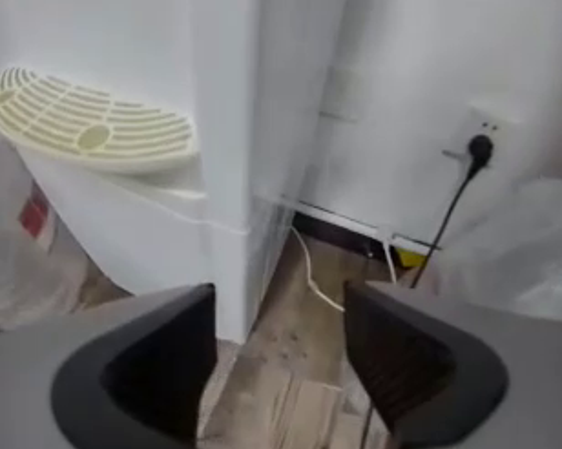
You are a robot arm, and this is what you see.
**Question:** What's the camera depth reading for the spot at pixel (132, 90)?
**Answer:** 14.4 cm

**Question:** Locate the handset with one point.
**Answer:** can't see any handset

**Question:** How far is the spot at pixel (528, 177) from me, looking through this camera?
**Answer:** 36.1 cm

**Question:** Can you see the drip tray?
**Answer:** yes

